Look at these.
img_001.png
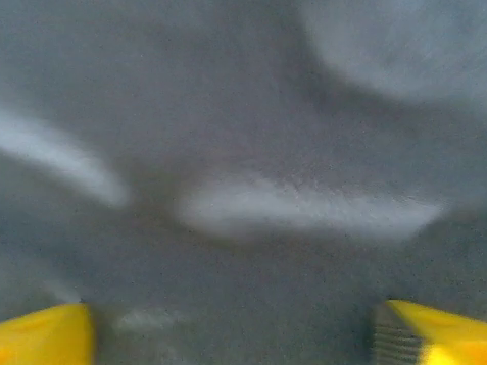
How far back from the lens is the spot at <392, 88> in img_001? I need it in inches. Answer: 3.5
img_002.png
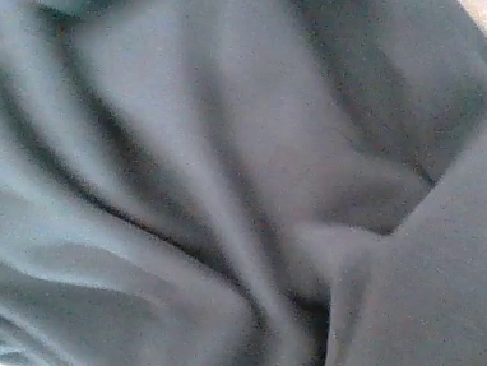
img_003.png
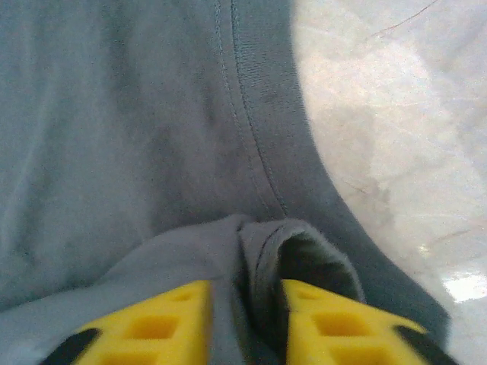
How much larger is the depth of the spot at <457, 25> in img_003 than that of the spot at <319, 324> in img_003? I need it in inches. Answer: 1.5
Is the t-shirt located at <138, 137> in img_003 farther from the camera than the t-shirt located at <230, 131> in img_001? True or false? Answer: true
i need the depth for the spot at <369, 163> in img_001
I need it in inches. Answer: 3.6
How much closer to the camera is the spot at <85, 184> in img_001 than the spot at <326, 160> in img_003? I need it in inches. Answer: 1.3
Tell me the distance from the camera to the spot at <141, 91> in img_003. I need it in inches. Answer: 5.6
